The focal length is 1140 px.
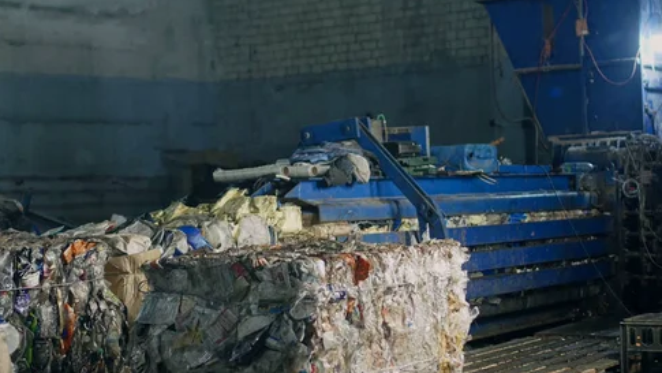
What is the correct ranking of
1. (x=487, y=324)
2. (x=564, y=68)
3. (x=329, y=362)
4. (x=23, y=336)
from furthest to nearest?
(x=564, y=68)
(x=487, y=324)
(x=23, y=336)
(x=329, y=362)

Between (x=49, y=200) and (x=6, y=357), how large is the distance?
13366 millimetres

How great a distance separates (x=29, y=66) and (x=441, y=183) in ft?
30.4

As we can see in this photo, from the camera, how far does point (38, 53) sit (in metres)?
17.1

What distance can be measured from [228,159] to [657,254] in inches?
346

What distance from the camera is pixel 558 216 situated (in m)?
11.0

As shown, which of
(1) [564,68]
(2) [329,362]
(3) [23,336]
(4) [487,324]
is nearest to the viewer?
(2) [329,362]

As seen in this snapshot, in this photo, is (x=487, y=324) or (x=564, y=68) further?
(x=564, y=68)

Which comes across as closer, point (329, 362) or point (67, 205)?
point (329, 362)

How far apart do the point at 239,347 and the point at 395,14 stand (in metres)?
13.5

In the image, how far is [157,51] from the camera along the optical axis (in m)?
18.9

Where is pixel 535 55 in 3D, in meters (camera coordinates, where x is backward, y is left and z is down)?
(-12.38, -2.21, -1.42)

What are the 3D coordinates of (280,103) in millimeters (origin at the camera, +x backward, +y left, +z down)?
(-19227, 849, -1399)

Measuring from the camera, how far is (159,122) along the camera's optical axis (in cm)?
1886

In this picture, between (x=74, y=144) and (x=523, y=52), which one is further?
(x=74, y=144)

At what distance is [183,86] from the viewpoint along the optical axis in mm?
19337

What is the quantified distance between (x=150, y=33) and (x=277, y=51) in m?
2.12

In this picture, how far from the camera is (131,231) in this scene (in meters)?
7.50

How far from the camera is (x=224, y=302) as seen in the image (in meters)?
5.00

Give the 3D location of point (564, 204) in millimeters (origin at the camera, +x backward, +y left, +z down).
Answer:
(-10985, -2242, 171)

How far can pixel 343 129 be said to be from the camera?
9.60 m

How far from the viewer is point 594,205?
37.4 ft

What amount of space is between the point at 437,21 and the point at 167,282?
12803mm
